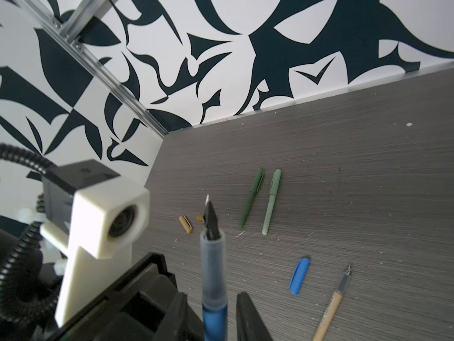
Question: In which direction and by how much should the end effector translate sideways to align with the capped pen at (251, 197) in centimetres?
Answer: right 9.1

Question: How far forward, along the gripper's axis, is the capped pen at (251, 197) from the tips of the jaws in centimetres? Number only.
Answer: 33.7

